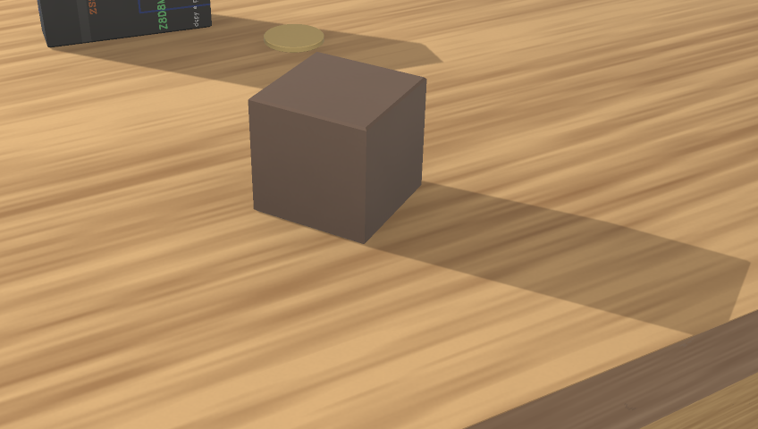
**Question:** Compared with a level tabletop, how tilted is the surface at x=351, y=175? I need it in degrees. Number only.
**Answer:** 90

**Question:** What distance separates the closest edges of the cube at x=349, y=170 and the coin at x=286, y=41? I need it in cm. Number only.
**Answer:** 7.3

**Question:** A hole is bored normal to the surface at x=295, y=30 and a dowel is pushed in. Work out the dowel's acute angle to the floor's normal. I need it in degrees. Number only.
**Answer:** 0

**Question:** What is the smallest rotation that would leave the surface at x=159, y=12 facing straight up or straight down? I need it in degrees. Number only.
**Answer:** 90

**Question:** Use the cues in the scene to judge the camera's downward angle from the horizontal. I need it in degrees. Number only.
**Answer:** 33

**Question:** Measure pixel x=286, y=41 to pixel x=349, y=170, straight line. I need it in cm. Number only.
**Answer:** 12.4

